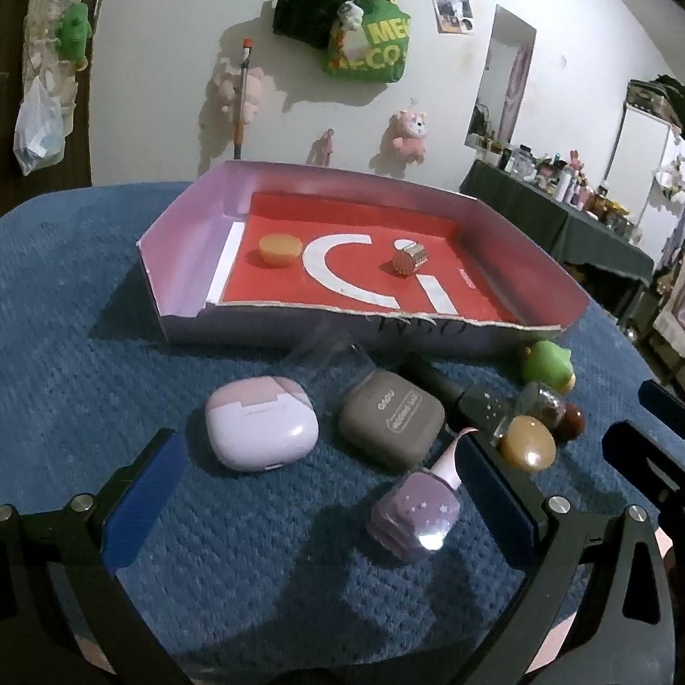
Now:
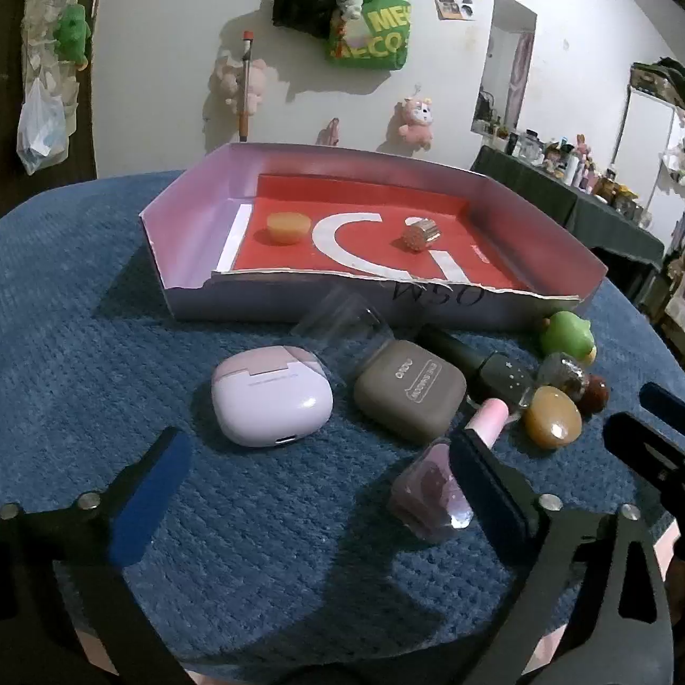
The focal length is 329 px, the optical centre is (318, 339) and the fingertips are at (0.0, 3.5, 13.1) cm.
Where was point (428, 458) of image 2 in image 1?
[405, 485]
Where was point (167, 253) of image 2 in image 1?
[162, 280]
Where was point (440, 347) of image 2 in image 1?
[421, 377]
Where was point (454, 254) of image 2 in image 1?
[442, 279]
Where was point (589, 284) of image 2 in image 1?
[572, 313]
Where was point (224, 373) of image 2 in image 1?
[218, 402]
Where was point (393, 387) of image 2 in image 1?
[375, 418]
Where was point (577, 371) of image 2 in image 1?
[553, 401]
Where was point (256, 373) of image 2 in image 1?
[247, 404]
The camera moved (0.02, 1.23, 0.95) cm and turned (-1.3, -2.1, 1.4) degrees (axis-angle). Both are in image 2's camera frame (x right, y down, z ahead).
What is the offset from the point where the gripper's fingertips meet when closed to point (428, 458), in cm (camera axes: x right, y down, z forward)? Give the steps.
Match in image 1: (405, 485)
Lens distortion: too large to triangulate
Depth ≈ 11.9 cm
Right of the camera ≈ 4.4 cm
Down from the camera ≈ 4.7 cm
Offset = (right, down, depth) − fingertips = (4.4, 4.7, 11.9) − (0.0, 3.5, 13.1) = (4.4, 1.2, -1.2) cm
Between the fingers? maybe
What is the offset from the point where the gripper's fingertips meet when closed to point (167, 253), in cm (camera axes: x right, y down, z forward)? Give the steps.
Match in image 1: (162, 280)
Lens distortion: too large to triangulate
Depth ≈ 17.5 cm
Right of the camera ≈ -8.9 cm
Down from the camera ≈ -5.1 cm
Offset = (right, down, depth) − fingertips = (-8.9, -5.1, 17.5) − (0.0, 3.5, 13.1) = (-8.9, -8.6, 4.4) cm
Between the fingers? no
